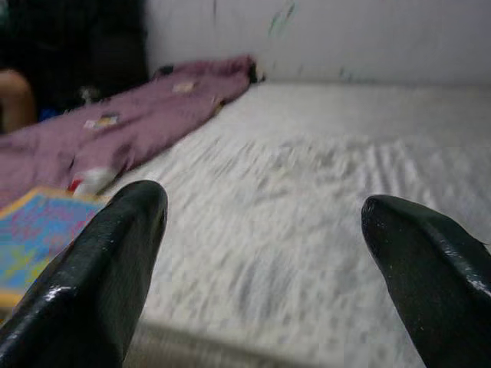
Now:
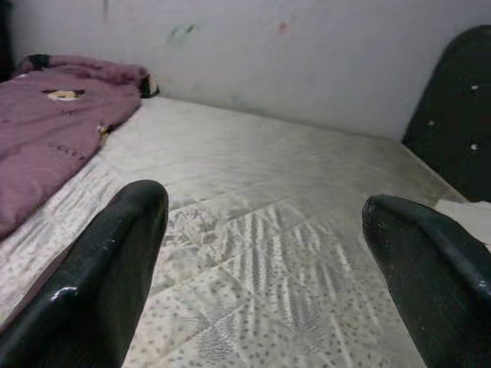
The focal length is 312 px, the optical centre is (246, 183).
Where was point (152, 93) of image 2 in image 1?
[259, 79]
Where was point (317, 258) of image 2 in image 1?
[465, 178]
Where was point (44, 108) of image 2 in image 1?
[170, 94]
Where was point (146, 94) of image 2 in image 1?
[254, 80]
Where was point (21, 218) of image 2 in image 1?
[153, 152]
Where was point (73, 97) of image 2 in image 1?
[192, 86]
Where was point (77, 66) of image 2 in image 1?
[195, 66]
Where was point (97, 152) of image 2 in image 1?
[213, 116]
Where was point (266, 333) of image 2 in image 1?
hidden
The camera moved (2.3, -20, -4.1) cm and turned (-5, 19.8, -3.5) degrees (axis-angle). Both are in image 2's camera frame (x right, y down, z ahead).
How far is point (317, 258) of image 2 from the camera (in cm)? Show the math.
In image 1: (465, 178)
Lens distortion: small
Without the rotation = (465, 178) rotated by (5, -19.8, 3.5) degrees = (332, 162)
Disparity in y = 162 - 258 = -96 px
Pixels from centre = 162 - 183 = -21 px
Depth = (focal length * move down - pixels from centre * move ahead) / disparity = (312 * (-20) - (-21) * (-4.1)) / (-96) = (-6240 - 86.1) / (-96) = -6326.1 / (-96) = 65.9 cm
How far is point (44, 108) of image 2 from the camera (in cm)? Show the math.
In image 1: (170, 94)
Lens distortion: small
Without the rotation = (170, 94) rotated by (5, -19.8, 3.5) degrees = (43, 37)
Disparity in y = 37 - 108 = -71 px
Pixels from centre = 37 - 183 = -146 px
Depth = (focal length * move down - pixels from centre * move ahead) / disparity = (312 * (-20) - (-146) * (-4.1)) / (-71) = (-6240 - 598.6) / (-71) = -6838.6 / (-71) = 96.3 cm
